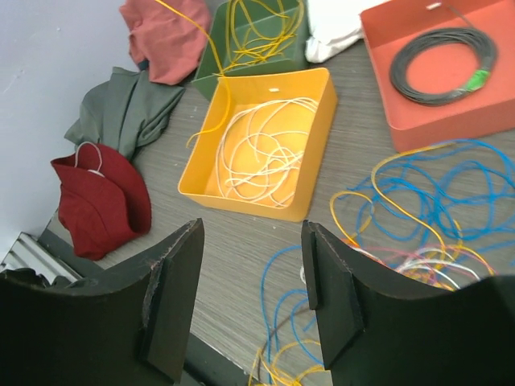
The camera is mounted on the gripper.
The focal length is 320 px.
Prompt: Suppose the black coil was the goal and the gripper had been traveling to the left as the camera sees it. Has it overshot or stopped short?
Response: overshot

Prompt: Should the camera swing left or right to carry the black coil away from the centre of the view?
Response: left

